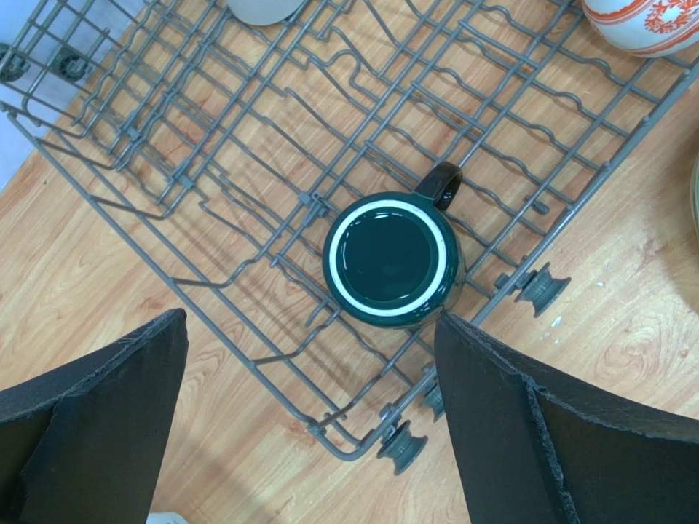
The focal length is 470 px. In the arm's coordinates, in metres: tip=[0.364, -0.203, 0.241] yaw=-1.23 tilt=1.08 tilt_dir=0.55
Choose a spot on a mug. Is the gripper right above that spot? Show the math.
Mug: at (391, 255)
Spot straight below the gripper: (415, 339)
Offset right in the image ~ 0.000 m
Offset up in the image ~ 0.048 m
Image right, in the arm's axes = (cos(yaw), sin(yaw)) = (cos(-1.23), sin(-1.23)) = (0.334, -0.942)
Image up, in the arm's axes = (-sin(yaw), cos(yaw)) = (0.942, 0.334)
Move = offset right * image right + offset up * image up = 0.000 * (0.334, -0.942) + 0.048 * (0.942, 0.334) = (0.045, 0.016) m
Goal = tip + move = (0.364, -0.203) + (0.045, 0.016) = (0.409, -0.187) m
Distance to move = sqrt(0.045**2 + 0.016**2) = 0.048 m
Lined up (within 0.02 m)? 0.048 >= 0.02, so no
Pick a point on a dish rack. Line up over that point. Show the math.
Dish rack: at (220, 126)
Spot straight below the gripper: (415, 339)
Offset right in the image ~ -0.172 m
Offset up in the image ~ 0.194 m
Image right, in the arm's axes = (cos(yaw), sin(yaw)) = (cos(-1.23), sin(-1.23)) = (0.334, -0.942)
Image up, in the arm's axes = (-sin(yaw), cos(yaw)) = (0.942, 0.334)
Move = offset right * image right + offset up * image up = -0.172 * (0.334, -0.942) + 0.194 * (0.942, 0.334) = (0.125, 0.227) m
Goal = tip + move = (0.364, -0.203) + (0.125, 0.227) = (0.489, 0.024) m
Distance to move = sqrt(0.125**2 + 0.227**2) = 0.259 m
Lined up already (within 0.02 m)? 0.259 >= 0.02, so no
